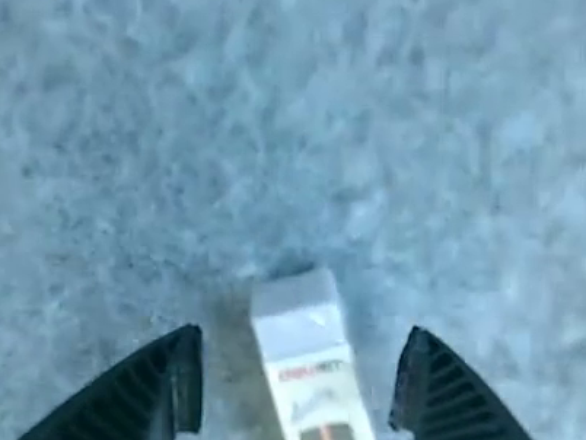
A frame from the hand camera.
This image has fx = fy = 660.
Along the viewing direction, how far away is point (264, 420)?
0.136 meters
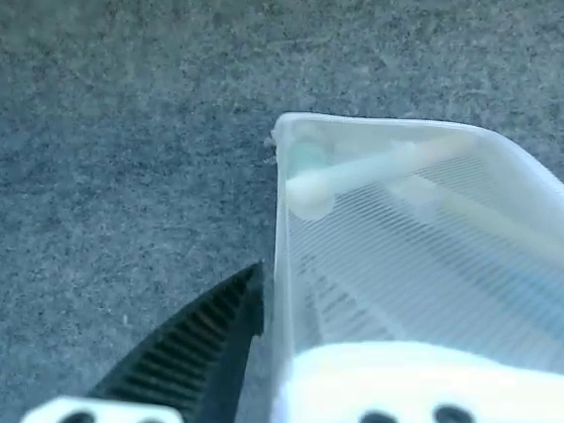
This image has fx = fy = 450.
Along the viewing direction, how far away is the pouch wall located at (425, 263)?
0.245 meters
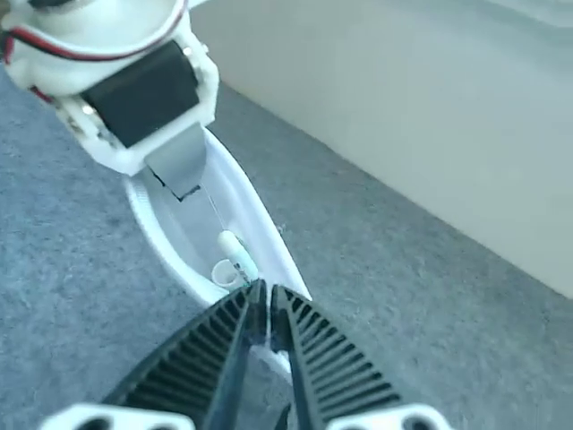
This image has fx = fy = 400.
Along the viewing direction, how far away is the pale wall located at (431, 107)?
0.468 meters
